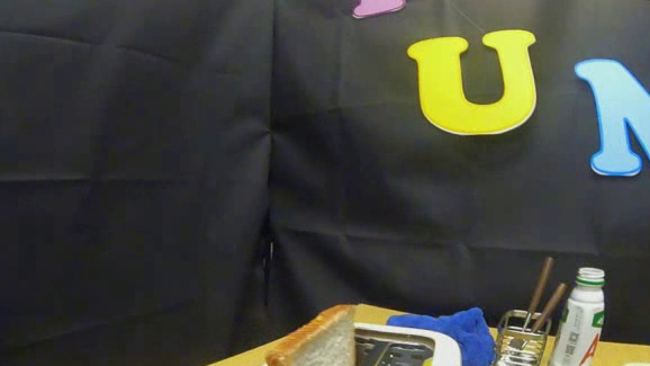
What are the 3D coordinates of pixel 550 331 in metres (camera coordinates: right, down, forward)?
(0.490, 0.329, 0.615)

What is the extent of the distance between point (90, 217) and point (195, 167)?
31.8cm

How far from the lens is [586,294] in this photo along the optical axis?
13.75 inches

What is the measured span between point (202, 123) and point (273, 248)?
0.481m

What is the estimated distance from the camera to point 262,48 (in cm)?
113.8

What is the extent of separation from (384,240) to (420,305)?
0.674 feet

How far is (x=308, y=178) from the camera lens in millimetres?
1057

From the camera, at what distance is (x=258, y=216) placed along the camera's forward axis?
1.092 meters

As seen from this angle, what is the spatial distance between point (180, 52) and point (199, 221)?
538 millimetres

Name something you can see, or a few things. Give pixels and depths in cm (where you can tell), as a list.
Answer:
- blue cloth [462, 332]
- bottle [572, 336]: 34.6 cm
- wire holder [518, 353]

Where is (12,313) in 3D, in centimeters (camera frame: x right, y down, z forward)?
(-64.8, 27.2, 51.2)

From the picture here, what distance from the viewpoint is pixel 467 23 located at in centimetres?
81.7

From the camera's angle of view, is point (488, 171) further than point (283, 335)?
No

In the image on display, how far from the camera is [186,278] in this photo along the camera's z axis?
0.879 metres

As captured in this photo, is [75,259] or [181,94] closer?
[75,259]

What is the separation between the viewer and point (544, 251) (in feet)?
2.175

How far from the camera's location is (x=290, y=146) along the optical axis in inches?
43.52

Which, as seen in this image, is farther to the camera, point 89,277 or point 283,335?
point 283,335
